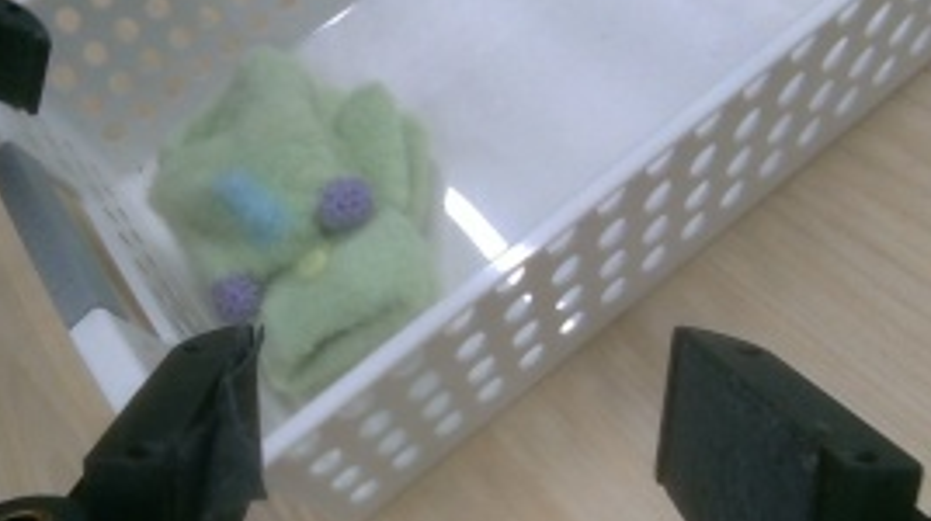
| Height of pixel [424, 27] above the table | 0 in. |
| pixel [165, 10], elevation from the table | 2 in. |
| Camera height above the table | 9 in. |
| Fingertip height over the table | 5 in. |
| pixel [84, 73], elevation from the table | 2 in. |
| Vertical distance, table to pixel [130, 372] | 3 in. |
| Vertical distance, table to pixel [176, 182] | 2 in. |
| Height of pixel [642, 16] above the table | 0 in. |
